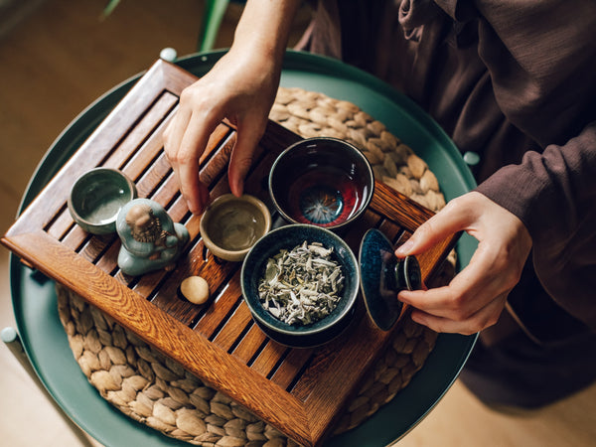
- Give your best guess for how wide the small ceramic dish at (259,272) is.
A: 6 cm
B: 4 cm
C: 10 cm
- C: 10 cm
- Grasp planning: width of the bowl with red glaze interior at (321,183)?
A: 18 cm
B: 36 cm
C: 9 cm
D: 5 cm
- C: 9 cm
